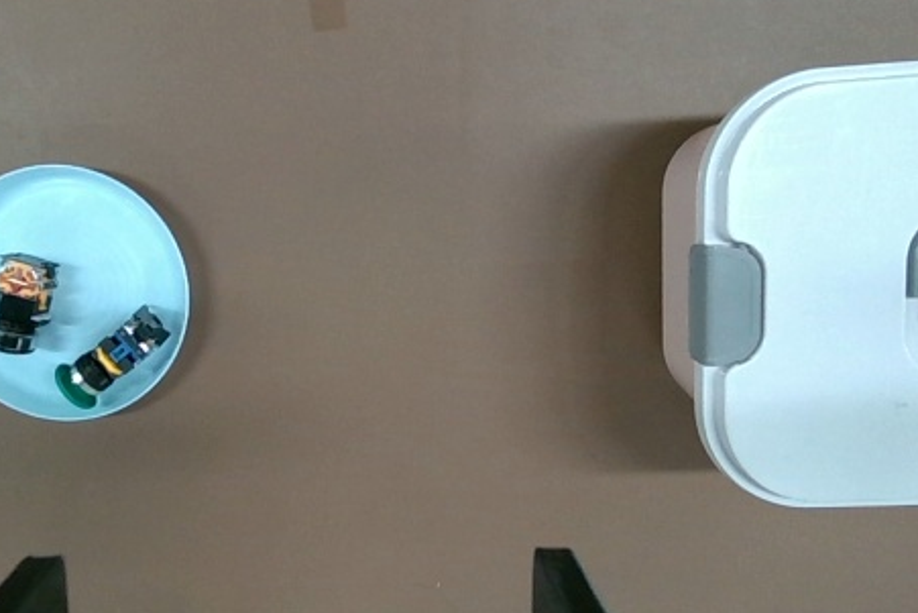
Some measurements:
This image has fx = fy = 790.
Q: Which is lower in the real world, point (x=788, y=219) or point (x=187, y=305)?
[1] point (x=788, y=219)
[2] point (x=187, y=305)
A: 2
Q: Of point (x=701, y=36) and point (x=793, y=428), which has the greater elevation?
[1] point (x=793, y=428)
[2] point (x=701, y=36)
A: 1
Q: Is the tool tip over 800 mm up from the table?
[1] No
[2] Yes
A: 1
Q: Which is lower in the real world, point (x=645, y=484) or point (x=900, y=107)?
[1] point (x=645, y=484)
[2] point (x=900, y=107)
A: 1
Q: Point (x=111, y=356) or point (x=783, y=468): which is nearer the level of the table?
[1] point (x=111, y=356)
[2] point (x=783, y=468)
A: 1
